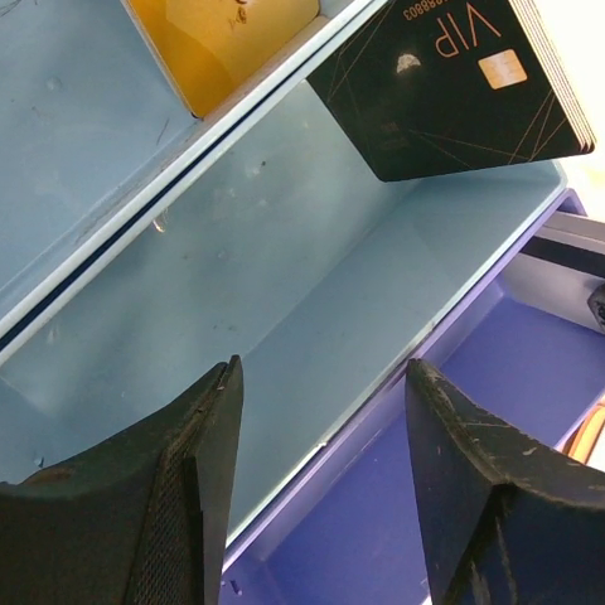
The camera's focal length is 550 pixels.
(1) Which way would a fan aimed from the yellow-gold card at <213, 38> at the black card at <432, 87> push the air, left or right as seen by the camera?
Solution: Right.
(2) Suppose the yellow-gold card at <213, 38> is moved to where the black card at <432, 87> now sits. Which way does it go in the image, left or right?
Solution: Right.
